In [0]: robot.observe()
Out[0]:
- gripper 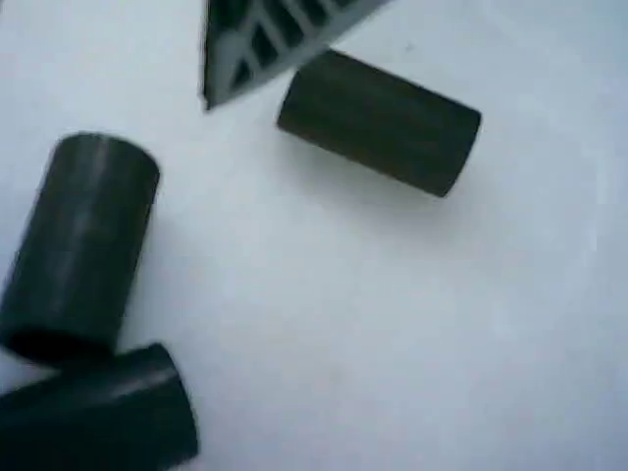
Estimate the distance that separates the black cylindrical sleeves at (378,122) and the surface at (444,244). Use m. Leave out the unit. 0.08
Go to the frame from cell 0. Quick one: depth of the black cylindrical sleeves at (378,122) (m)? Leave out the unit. 0.14
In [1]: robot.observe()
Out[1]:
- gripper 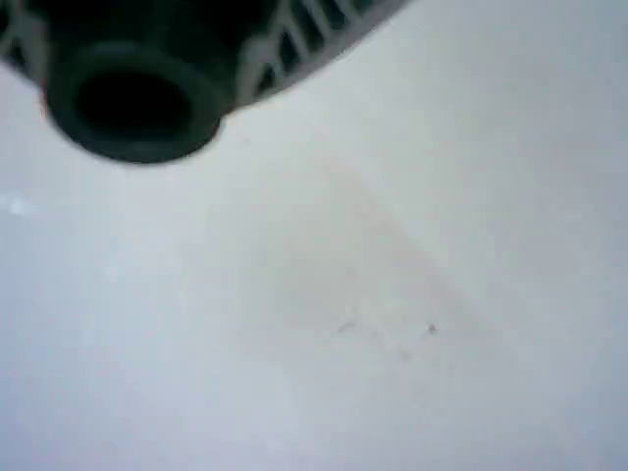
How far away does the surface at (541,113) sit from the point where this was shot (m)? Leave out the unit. 0.20
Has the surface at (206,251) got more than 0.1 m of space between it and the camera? yes
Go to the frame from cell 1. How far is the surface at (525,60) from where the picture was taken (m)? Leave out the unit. 0.20
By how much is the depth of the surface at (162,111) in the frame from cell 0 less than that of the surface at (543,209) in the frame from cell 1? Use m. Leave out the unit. 0.03
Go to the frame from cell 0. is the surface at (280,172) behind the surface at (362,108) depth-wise yes
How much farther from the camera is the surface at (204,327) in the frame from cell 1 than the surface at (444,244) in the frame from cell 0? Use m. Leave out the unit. 0.05
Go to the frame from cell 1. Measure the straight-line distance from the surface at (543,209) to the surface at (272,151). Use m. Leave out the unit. 0.13
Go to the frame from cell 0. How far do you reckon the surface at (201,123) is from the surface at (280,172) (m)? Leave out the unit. 0.04
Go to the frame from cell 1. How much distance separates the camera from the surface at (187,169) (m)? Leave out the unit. 0.23
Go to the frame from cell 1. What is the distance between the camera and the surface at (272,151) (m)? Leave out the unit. 0.22
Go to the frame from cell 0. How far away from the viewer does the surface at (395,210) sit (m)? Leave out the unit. 0.19
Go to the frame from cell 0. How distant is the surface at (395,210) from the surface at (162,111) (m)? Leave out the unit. 0.10
